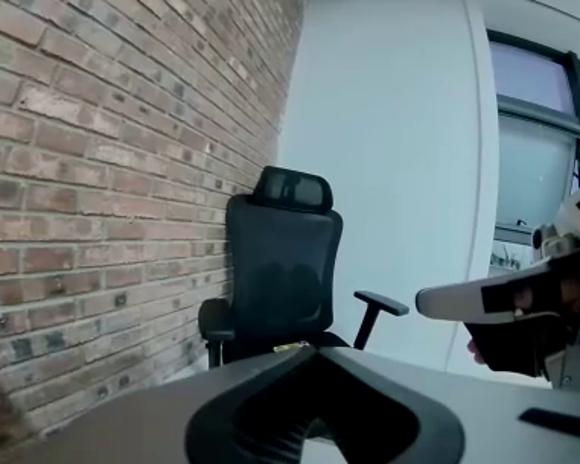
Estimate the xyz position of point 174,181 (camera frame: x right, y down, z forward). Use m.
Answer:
(-0.345, -0.150, 0.652)

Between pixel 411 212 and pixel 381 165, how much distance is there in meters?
0.277

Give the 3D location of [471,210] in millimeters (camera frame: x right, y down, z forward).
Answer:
(860, -108, 908)

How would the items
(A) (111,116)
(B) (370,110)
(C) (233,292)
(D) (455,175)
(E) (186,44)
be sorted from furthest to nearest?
(B) (370,110) → (D) (455,175) → (C) (233,292) → (E) (186,44) → (A) (111,116)

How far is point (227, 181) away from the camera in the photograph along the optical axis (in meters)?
0.893

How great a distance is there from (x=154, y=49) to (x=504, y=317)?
818 millimetres

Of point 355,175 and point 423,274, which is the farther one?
point 355,175

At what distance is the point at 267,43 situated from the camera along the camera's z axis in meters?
0.931

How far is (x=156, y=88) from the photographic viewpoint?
521 mm

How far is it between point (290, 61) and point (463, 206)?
48.63 inches

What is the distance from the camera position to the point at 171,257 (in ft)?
2.226

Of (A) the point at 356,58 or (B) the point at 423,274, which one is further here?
(A) the point at 356,58

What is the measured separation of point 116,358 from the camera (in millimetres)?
501

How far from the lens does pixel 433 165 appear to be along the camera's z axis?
974 mm

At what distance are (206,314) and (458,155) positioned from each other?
1.251 m

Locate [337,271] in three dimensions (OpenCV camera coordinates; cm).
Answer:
(23.4, 19.8, 111.9)

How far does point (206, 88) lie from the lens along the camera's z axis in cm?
68.6

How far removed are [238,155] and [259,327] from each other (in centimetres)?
70.9

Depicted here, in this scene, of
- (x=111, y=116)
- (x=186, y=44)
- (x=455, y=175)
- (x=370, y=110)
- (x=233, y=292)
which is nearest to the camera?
(x=111, y=116)

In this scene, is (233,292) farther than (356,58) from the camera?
No

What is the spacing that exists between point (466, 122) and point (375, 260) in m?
0.865

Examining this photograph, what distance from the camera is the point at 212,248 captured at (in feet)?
2.837

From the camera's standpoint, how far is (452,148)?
94.2 cm
